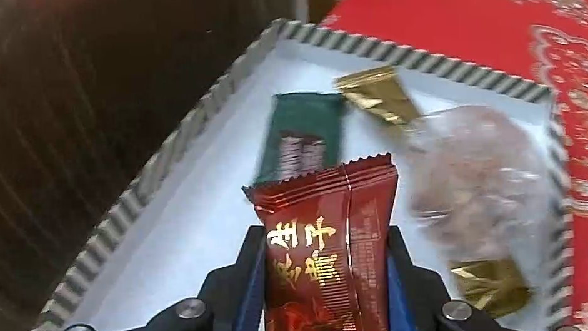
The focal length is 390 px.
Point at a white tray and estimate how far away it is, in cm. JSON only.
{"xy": [176, 229], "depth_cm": 20.5}
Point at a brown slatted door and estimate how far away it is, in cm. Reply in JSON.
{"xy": [14, 42], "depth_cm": 25.5}
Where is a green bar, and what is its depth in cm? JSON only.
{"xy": [304, 136], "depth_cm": 23.7}
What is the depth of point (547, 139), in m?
0.23
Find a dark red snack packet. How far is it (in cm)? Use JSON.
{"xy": [332, 292], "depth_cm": 9.9}
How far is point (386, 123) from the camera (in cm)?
23.1
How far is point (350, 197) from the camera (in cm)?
11.3
